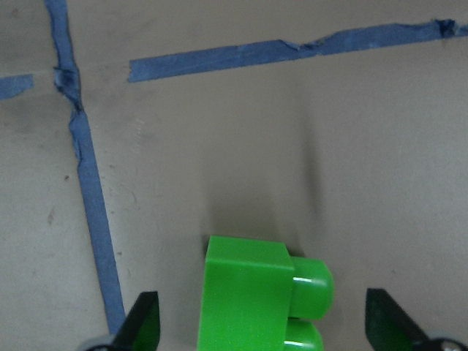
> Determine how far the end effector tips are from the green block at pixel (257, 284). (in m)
0.021
